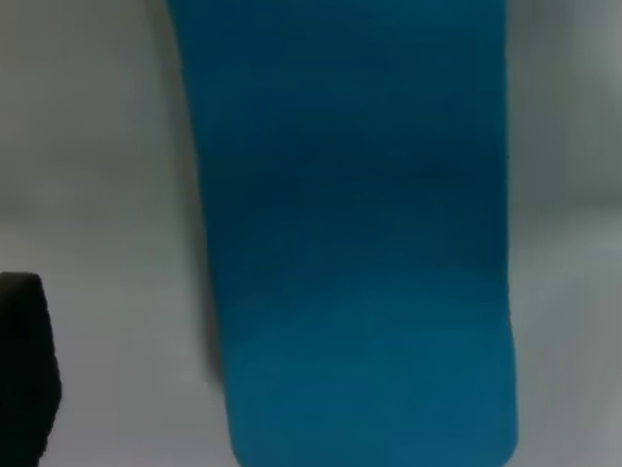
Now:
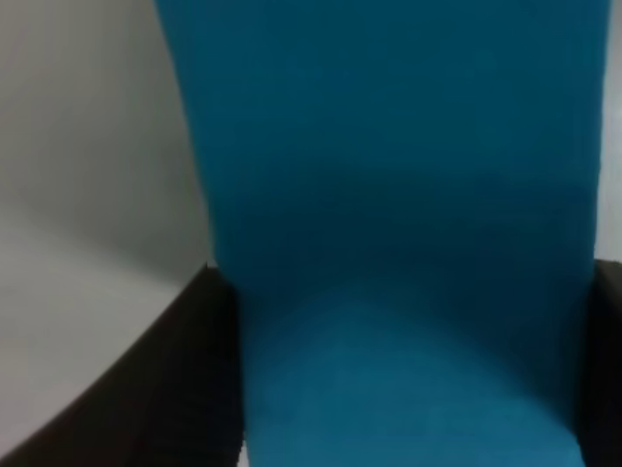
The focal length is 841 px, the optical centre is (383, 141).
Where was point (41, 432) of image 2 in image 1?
on the gripper
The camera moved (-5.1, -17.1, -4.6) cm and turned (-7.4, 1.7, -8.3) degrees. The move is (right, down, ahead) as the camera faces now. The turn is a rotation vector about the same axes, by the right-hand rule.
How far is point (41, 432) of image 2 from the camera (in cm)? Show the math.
Match in image 1: it moves with the camera, so can't triangulate
Depth by eye ≈ 9.5 cm
